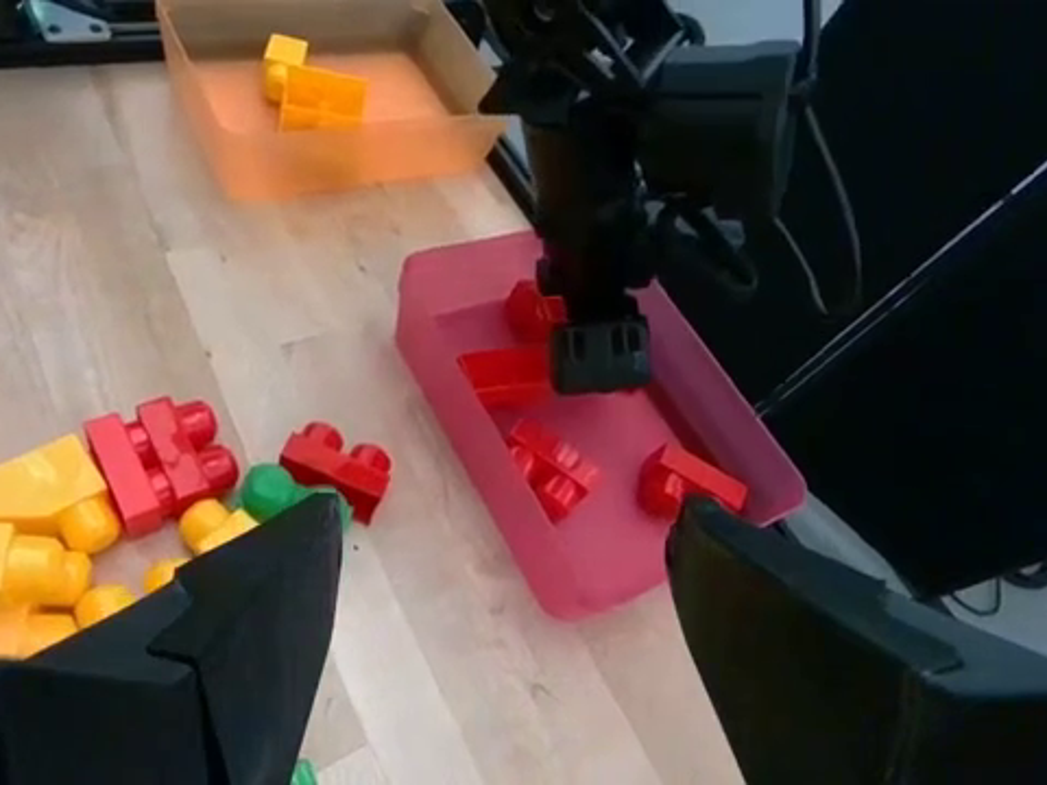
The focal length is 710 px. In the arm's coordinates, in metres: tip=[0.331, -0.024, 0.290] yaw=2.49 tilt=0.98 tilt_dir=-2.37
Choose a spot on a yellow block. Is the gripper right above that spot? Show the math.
Yellow block: pixel (40, 491)
Spot straight below the gripper: (342, 766)
Gap right in the picture ≈ -0.167 m
Gap up in the picture ≈ 0.117 m
Picture right, in the arm's axes = (cos(yaw), sin(yaw)) = (cos(2.49), sin(2.49)) = (-0.795, 0.606)
Picture up, in the arm's axes = (-sin(yaw), cos(yaw)) = (-0.606, -0.795)
Move = gap right * picture right + gap up * picture up = -0.167 * (-0.795, 0.606) + 0.117 * (-0.606, -0.795) = (0.062, -0.194) m
Target = tip + move = (0.331, -0.024) + (0.062, -0.194) = (0.393, -0.218) m
Distance to move = sqrt(0.062^2 + (-0.194)^2) = 0.204 m
Lined up (within 0.02 m)? 0.204 >= 0.02, so no
